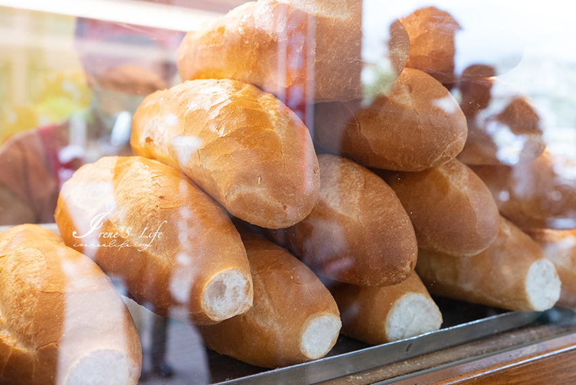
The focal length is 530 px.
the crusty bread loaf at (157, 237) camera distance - 496 millimetres
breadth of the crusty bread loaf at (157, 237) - 116 millimetres
